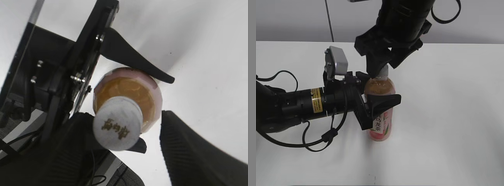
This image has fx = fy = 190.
Where do I need to move, side to side and up and down, to be pointing at the cap seen at (118, 123), in centimeters?
=> 0.3 to the left / 1.2 up
Range to the cap seen at (118, 123), in centimeters? Digits only.
=> 10.3
